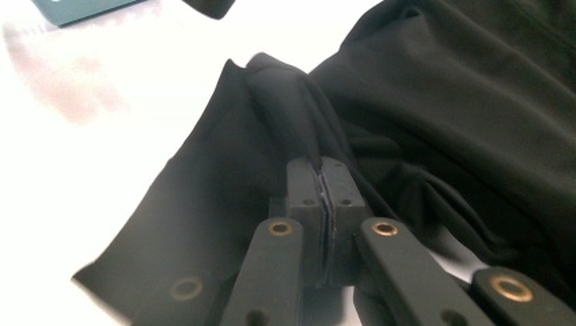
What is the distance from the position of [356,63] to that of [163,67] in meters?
0.127

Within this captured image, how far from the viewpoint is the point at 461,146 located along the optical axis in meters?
0.112

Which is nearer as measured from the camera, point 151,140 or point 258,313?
point 258,313

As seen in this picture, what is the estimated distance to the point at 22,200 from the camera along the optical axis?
0.149 m

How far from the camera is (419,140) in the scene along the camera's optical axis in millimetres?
126

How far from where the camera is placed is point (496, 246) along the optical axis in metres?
0.098

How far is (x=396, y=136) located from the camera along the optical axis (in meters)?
0.133

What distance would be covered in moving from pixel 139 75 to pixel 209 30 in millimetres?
62

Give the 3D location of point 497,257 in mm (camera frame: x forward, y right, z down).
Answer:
(95, 68, 31)

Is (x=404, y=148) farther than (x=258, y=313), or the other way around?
(x=404, y=148)

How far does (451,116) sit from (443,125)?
2.2 centimetres

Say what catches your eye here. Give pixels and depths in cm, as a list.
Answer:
- black cloth [477,102]: 14.7 cm

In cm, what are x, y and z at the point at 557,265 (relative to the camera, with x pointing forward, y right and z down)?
(9.0, 8.3, 3.2)

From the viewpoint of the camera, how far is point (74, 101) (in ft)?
0.607

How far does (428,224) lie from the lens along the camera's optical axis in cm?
11.1

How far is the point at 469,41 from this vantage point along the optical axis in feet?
0.591

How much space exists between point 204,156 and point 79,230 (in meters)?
0.067

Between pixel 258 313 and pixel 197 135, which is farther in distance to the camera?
pixel 197 135
